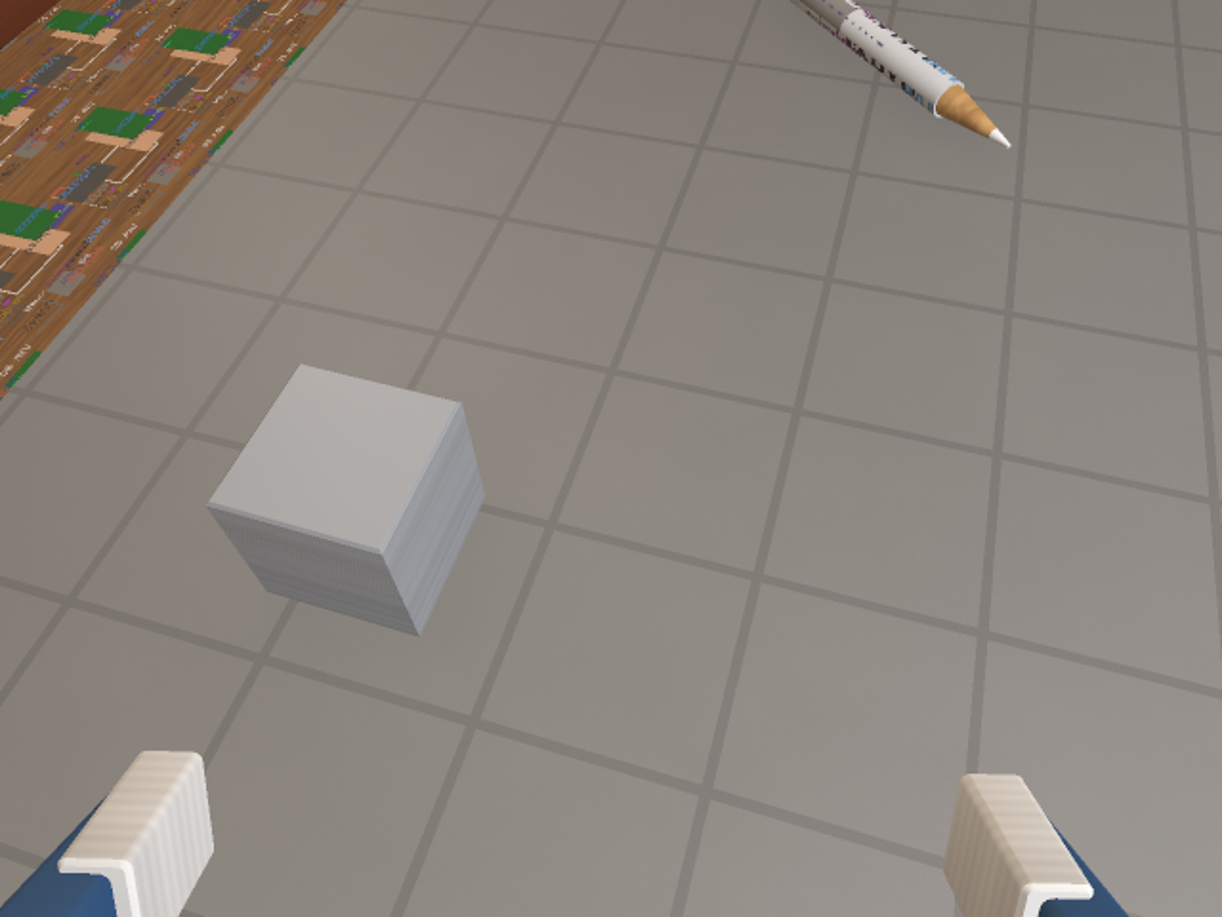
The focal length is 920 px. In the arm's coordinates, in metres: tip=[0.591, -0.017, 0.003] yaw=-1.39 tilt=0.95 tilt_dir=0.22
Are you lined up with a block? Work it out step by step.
Block: pixel (354, 497)
Where the gripper would land if it went straight down: below the image
Offset right in the image ≈ -0.045 m
Offset up in the image ≈ 0.062 m
Image right, in the arm's axes = (cos(yaw), sin(yaw)) = (cos(-1.39), sin(-1.39)) = (0.180, -0.984)
Image up, in the arm's axes = (-sin(yaw), cos(yaw)) = (0.984, 0.180)
Move = offset right × image right + offset up × image up = -0.045 × (0.180, -0.984) + 0.062 × (0.984, 0.180) = (0.053, 0.055) m
Goal = tip + move = (0.591, -0.017) + (0.053, 0.055) = (0.644, 0.038) m
Length of the move = √(0.053² + 0.055²) = 0.076 m
Lined up (within 0.02 m)? 0.076 ≥ 0.02, so no
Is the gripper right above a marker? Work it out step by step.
Marker: pixel (902, 63)
Where the gripper would land if it went straight down: below the image
Offset right in the image ≈ 0.088 m
Offset up in the image ≈ 0.239 m
Image right, in the arm's axes = (cos(yaw), sin(yaw)) = (cos(-1.39), sin(-1.39)) = (0.180, -0.984)
Image up, in the arm's axes = (-sin(yaw), cos(yaw)) = (0.984, 0.180)
Move = offset right × image right + offset up × image up = 0.088 × (0.180, -0.984) + 0.239 × (0.984, 0.180) = (0.251, -0.044) m
Goal = tip + move = (0.591, -0.017) + (0.251, -0.044) = (0.842, -0.061) m
Length of the move = √(0.251² + (-0.044)²) = 0.255 m
Lined up (within 0.02 m)? 0.255 ≥ 0.02, so no
